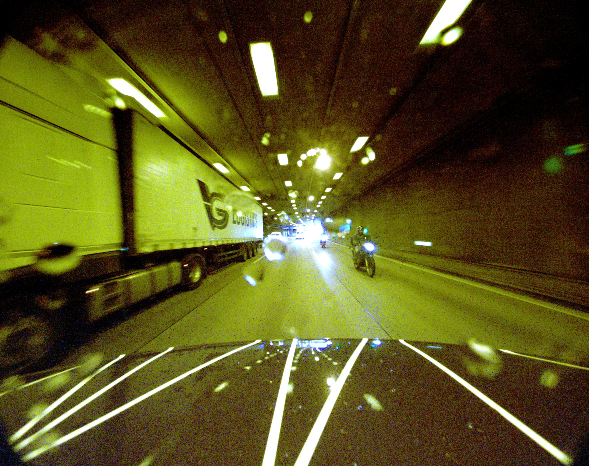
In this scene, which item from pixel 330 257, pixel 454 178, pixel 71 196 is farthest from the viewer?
pixel 330 257

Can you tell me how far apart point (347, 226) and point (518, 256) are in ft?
71.1

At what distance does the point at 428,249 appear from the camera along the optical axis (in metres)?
10.1

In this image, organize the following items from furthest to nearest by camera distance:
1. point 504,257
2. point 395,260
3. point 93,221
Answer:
point 395,260 → point 504,257 → point 93,221

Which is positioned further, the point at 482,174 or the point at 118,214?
the point at 482,174

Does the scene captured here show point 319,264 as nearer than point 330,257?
Yes

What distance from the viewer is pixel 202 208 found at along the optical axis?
6.43 metres

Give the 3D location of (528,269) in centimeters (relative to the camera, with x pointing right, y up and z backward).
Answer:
(636, -92, -566)

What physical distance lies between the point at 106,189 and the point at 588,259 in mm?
9461

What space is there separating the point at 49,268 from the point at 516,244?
32.4 ft

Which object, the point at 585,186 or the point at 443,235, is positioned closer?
the point at 585,186

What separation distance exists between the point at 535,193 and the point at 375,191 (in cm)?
1133

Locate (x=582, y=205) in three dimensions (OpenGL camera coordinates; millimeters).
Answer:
(6267, 643, -4520)

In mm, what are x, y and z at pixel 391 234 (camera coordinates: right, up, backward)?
(6500, 57, -14019)

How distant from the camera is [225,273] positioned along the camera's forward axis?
8.97 metres

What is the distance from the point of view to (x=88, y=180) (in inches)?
118

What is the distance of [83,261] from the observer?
2.82 meters

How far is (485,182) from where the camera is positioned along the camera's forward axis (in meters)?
6.77

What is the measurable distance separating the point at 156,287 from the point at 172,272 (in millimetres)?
629

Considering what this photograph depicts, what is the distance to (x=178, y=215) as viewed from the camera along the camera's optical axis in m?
5.17

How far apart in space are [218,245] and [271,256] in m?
7.80

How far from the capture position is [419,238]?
10.8 meters

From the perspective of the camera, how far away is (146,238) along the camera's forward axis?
406 centimetres
